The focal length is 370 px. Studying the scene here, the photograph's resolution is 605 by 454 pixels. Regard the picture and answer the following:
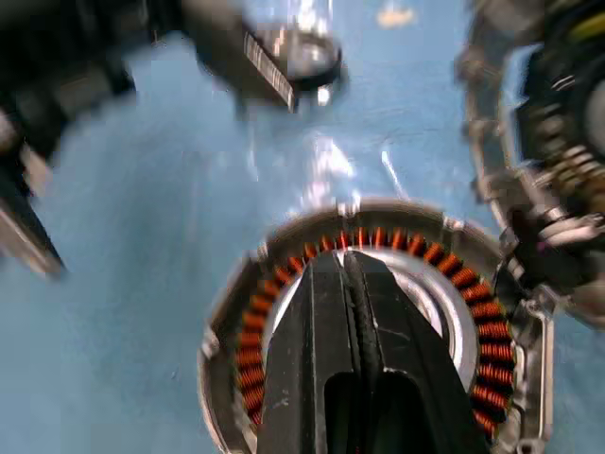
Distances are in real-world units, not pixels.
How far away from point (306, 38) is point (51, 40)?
0.17 metres

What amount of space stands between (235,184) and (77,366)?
0.346 feet

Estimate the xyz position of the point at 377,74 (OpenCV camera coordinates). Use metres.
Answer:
(0.049, -0.096, 0.231)

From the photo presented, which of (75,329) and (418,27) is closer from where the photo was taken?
(75,329)

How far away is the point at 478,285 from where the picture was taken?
10.8 centimetres

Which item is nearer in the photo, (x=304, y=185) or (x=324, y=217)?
(x=324, y=217)

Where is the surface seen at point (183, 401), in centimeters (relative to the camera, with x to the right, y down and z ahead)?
(-3.9, 5.8, 12.6)

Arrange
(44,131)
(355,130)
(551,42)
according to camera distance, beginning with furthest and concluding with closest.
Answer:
(355,130) > (44,131) > (551,42)

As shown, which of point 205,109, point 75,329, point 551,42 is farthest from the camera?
point 205,109

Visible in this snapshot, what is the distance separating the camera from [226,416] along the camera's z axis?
0.10 m

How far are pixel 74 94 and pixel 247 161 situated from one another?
0.310 feet

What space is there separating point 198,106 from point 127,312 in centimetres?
15.6

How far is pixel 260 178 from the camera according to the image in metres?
0.19

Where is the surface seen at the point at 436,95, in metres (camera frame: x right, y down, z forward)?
(0.075, -0.073, 0.202)

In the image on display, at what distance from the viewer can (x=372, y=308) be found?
0.07 meters

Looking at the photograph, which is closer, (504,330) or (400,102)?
(504,330)

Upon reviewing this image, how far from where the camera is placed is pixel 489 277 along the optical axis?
11.0 cm

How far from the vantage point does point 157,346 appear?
14.2cm

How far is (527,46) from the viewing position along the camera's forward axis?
0.08m

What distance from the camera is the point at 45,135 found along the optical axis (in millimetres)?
119

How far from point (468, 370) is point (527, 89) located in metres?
0.07

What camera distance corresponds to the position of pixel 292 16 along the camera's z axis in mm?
314

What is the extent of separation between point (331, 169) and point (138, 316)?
110mm
